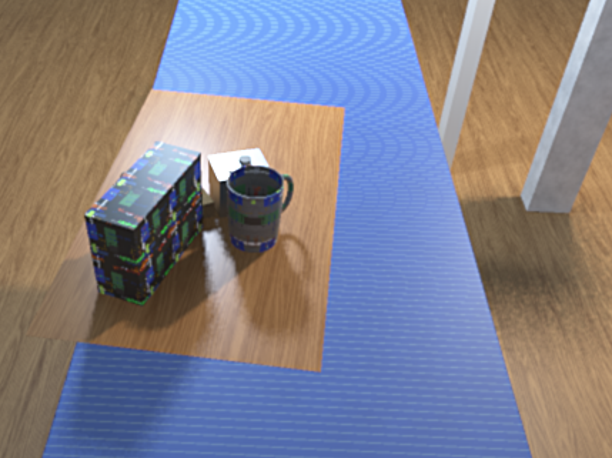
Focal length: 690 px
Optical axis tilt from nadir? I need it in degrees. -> Roughly 51 degrees
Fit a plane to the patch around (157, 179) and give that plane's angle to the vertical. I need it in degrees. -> Roughly 90 degrees
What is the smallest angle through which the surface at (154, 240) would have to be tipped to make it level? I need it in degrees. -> Roughly 90 degrees
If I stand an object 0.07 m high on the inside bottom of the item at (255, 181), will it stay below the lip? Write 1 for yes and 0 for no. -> 1
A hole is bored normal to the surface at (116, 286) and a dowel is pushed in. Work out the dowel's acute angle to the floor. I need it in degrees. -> Roughly 0 degrees
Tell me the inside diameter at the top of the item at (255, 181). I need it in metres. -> Roughly 0.08 m
